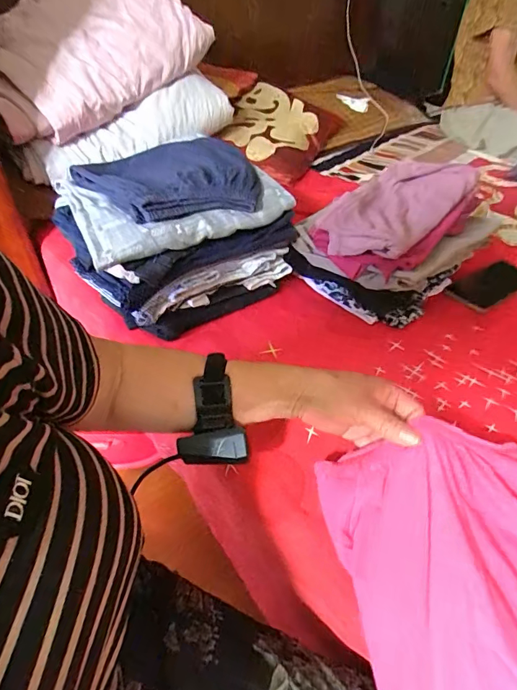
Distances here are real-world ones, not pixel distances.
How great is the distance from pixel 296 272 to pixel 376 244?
175 millimetres

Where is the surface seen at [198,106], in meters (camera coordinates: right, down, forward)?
(-0.135, -0.529, 0.916)

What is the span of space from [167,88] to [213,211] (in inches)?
21.09

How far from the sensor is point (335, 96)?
1.371 metres

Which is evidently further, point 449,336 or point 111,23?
point 111,23

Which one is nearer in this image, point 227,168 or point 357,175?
point 227,168

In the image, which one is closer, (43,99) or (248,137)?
(43,99)

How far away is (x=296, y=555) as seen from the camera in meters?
0.411

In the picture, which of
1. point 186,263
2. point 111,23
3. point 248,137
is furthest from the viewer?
point 248,137

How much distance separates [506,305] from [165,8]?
902mm

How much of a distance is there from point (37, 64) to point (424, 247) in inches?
29.34

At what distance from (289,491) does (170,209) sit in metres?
0.361

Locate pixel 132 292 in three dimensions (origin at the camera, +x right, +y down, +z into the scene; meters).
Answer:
(-0.168, -0.070, 0.545)

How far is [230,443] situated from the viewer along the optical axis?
1.315 ft

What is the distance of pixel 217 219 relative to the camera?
55.4 centimetres

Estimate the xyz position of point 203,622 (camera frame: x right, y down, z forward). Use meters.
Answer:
(-0.049, 0.248, 0.369)

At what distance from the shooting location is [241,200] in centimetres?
56.3

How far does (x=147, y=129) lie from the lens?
0.879 m

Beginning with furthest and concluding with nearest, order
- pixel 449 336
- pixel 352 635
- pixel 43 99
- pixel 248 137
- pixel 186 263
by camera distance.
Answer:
pixel 248 137 > pixel 43 99 > pixel 449 336 > pixel 186 263 > pixel 352 635

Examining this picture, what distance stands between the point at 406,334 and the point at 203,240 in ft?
1.088

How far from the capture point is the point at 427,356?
0.605 meters

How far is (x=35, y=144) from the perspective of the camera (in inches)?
30.18

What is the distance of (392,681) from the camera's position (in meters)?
0.318
